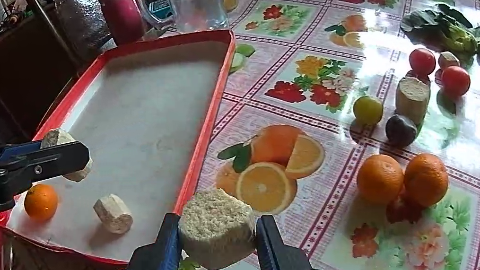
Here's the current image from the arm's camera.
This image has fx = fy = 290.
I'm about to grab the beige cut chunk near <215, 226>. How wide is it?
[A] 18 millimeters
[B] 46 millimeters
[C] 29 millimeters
C
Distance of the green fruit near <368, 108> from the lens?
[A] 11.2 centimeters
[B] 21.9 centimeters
B
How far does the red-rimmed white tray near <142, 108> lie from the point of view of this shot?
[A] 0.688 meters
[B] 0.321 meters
B
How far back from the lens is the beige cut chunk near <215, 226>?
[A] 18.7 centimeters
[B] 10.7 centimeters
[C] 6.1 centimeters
B
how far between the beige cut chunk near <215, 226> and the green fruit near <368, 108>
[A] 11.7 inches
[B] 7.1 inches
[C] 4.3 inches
B
